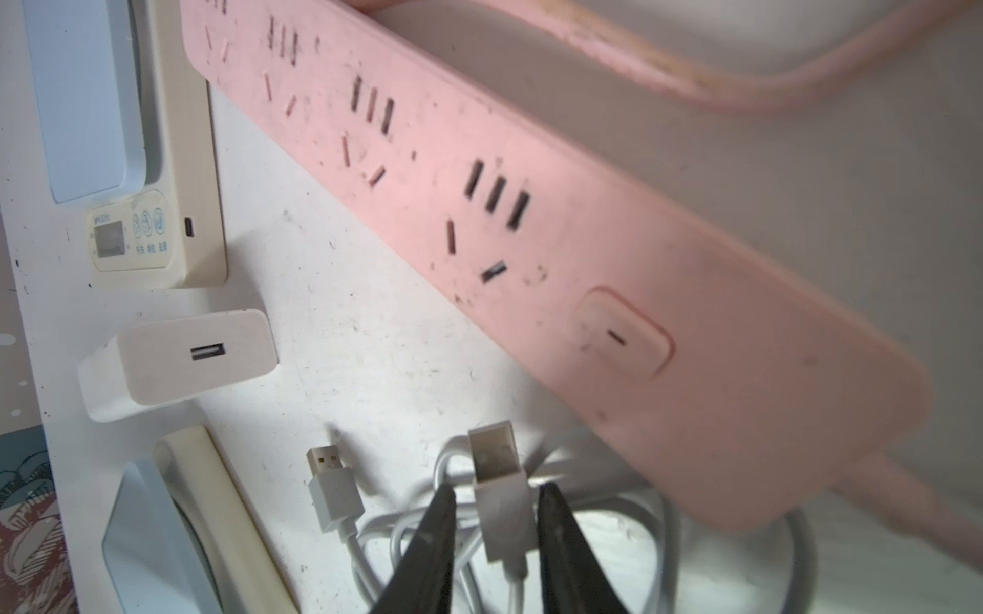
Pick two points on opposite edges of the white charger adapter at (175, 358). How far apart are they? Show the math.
Real span ≈ 3.0 cm
Edge pixels: (164, 321), (187, 398)
Apparent span = √((187 - 164)² + (398 - 321)²) = 80 px
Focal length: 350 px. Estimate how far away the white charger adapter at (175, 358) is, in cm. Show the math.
Distance from the camera = focal length × real span / apparent span = 350 × 3.0 / 80 = 13.1 cm
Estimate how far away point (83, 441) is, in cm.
34.9
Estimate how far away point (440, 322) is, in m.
0.124
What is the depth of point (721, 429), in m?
0.061
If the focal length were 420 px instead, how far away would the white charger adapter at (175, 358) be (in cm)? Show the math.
Distance from the camera = focal length × real span / apparent span = 420 × 3.0 / 80 = 15.8 cm
